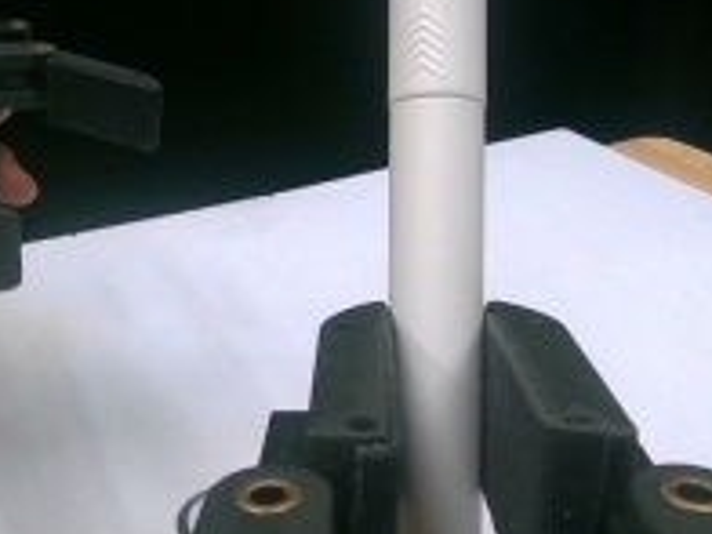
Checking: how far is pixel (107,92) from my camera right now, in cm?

Looks like 27.5cm.

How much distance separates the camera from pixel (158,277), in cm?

It's roughly 43.4cm from the lens.

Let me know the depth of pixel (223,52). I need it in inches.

I'd say 32.8in.

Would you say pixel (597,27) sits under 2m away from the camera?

Yes.

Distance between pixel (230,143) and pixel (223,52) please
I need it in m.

roughly 0.093m

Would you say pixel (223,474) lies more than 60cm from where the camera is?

No.

